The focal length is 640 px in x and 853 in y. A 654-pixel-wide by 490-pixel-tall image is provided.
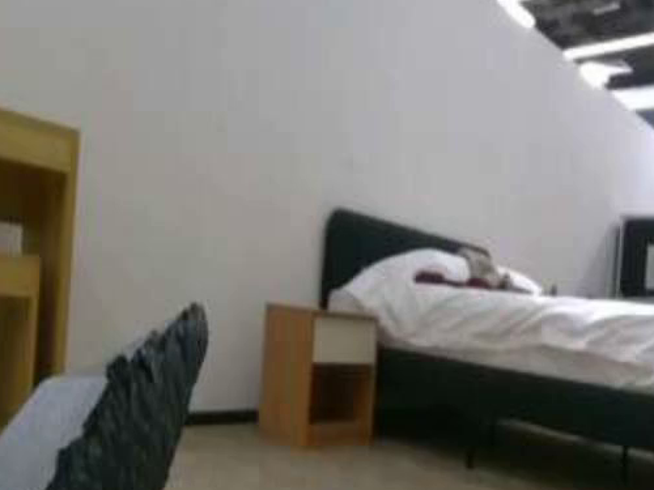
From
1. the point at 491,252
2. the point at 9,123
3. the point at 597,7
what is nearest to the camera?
the point at 9,123

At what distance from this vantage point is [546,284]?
4.720 m

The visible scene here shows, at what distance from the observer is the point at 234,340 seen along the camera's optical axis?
2.924 metres

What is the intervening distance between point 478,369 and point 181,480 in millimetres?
1175

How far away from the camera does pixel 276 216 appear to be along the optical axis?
3.097 meters

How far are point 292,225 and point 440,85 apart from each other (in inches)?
52.65

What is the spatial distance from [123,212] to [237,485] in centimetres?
102.6

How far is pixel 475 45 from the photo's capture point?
13.756ft

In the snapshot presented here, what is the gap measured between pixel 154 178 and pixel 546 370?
64.69 inches

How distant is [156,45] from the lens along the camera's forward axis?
274.0 centimetres

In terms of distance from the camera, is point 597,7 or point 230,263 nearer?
point 230,263

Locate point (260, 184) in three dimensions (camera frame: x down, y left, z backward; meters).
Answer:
(-0.202, 0.289, -3.045)

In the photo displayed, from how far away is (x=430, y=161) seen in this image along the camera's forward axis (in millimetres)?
3868

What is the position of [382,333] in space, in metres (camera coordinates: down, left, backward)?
(0.303, -0.259, -2.891)

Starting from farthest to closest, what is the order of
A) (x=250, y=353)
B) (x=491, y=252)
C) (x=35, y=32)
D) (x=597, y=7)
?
1. (x=597, y=7)
2. (x=491, y=252)
3. (x=250, y=353)
4. (x=35, y=32)

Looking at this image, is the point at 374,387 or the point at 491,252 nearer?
the point at 374,387

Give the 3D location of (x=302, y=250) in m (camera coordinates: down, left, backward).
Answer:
(0.023, 0.106, -3.197)

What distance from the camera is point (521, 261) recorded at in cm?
450.5

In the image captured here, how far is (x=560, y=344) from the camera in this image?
222.9 centimetres

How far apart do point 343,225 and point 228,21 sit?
90.4 centimetres

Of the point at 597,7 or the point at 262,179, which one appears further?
the point at 597,7

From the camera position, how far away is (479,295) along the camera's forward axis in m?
2.608

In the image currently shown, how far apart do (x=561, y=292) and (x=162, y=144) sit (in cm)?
335.8
